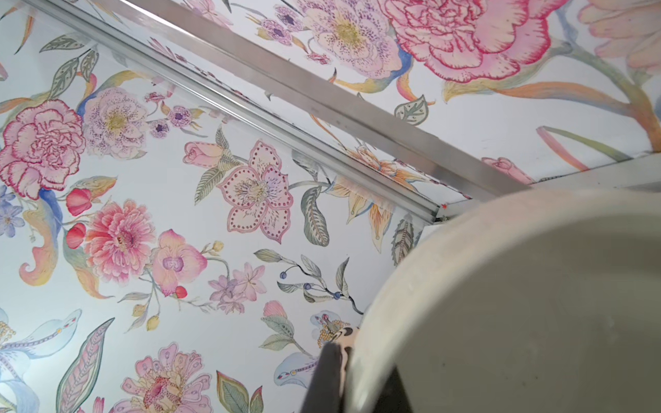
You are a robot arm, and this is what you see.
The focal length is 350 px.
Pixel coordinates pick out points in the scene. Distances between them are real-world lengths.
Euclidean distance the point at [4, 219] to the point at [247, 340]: 46cm
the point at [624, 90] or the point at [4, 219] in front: the point at [624, 90]
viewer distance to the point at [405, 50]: 29cm
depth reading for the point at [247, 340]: 65cm
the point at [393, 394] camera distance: 8cm
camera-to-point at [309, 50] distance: 37cm
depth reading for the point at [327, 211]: 67cm
